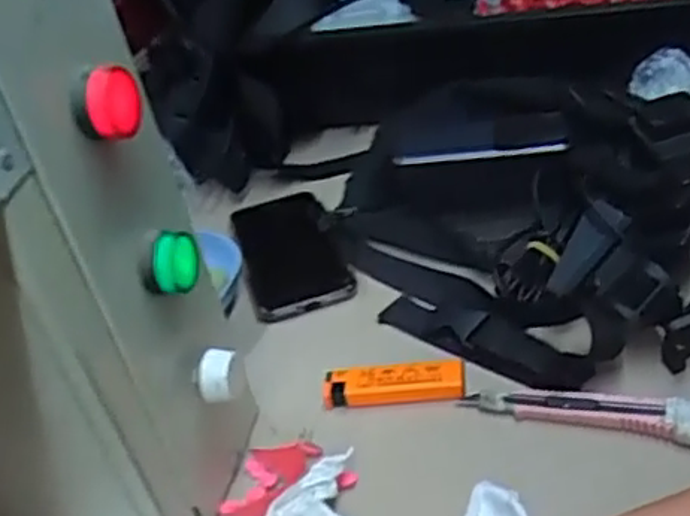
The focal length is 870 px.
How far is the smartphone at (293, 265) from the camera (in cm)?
63.4
